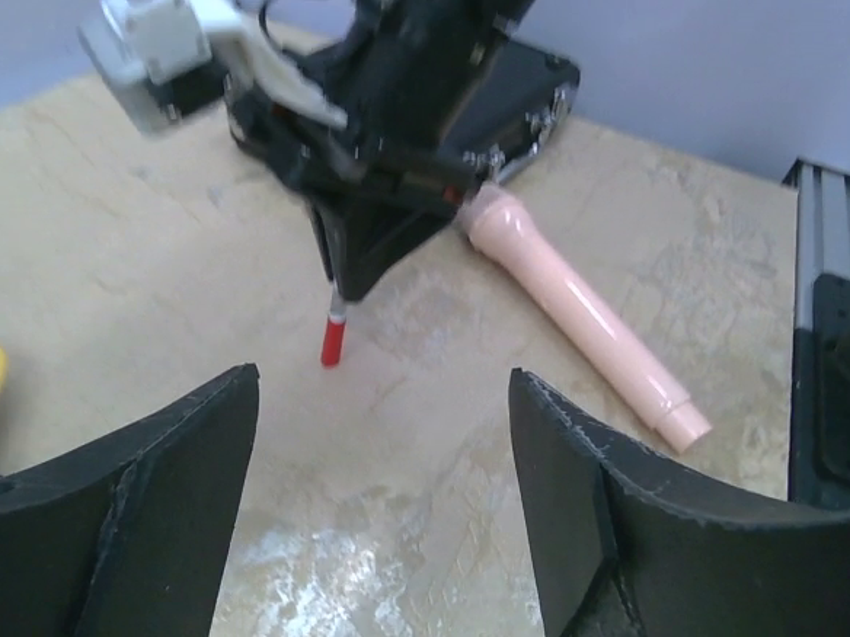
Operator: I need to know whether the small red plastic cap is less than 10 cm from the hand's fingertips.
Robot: nope
